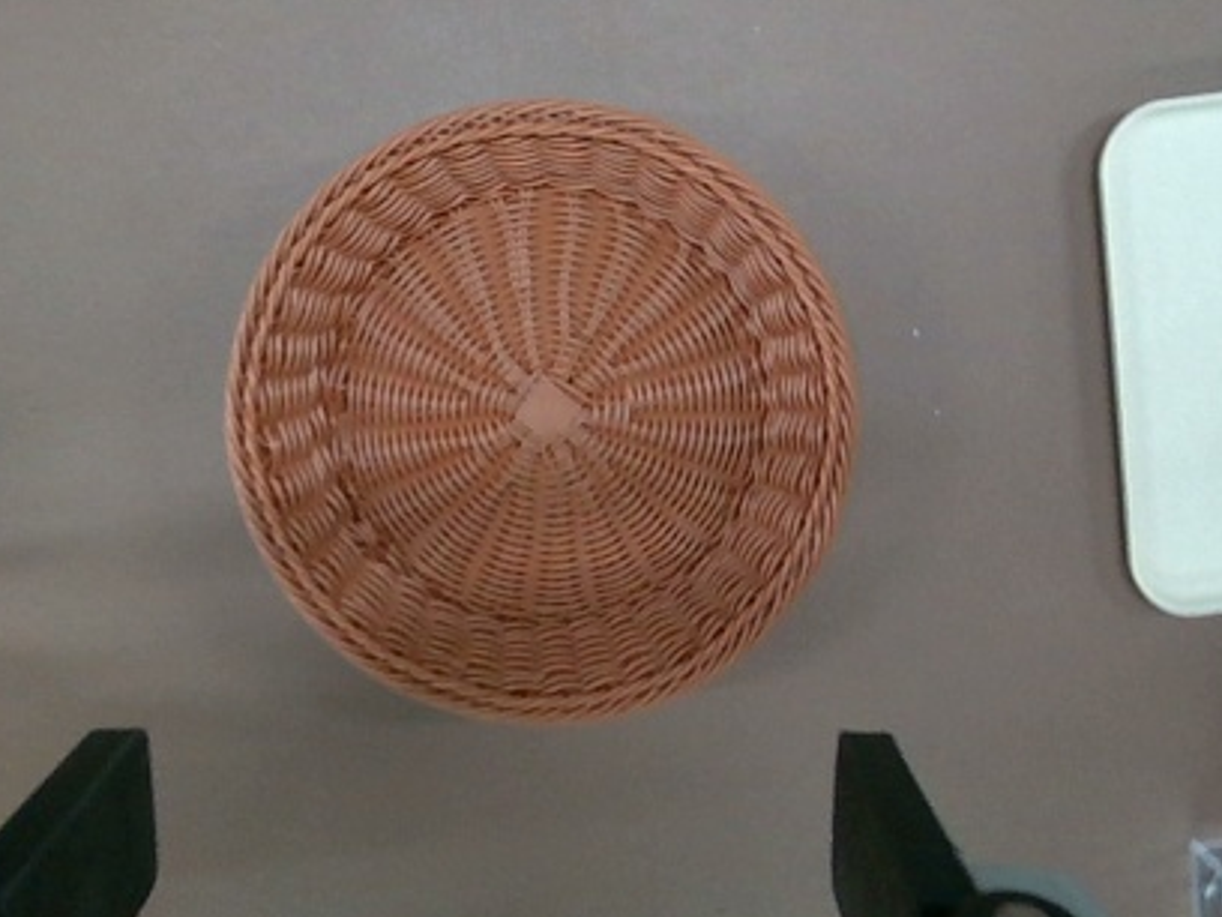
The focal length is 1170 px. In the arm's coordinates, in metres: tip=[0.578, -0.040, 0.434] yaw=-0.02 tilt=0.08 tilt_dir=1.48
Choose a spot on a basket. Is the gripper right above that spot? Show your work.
Basket: pixel (540, 409)
Spot straight below the gripper: (556, 410)
Offset right in the image: about -0.008 m
Offset up in the image: about 0.001 m
Image right, in the arm's axes = (cos(yaw), sin(yaw)) = (cos(-0.02), sin(-0.02)) = (1.000, -0.020)
Image up, in the arm's axes = (-sin(yaw), cos(yaw)) = (0.020, 1.000)
Move = offset right * image right + offset up * image up = -0.008 * (1.000, -0.020) + 0.001 * (0.020, 1.000) = (-0.008, 0.001) m
New position = tip + move = (0.578, -0.040) + (-0.008, 0.001) = (0.570, -0.039) m
Distance to move = sqrt((-0.008)^2 + 0.001^2) = 0.008 m
Lined up (within 0.02 m)? 0.008 < 0.02, so yes
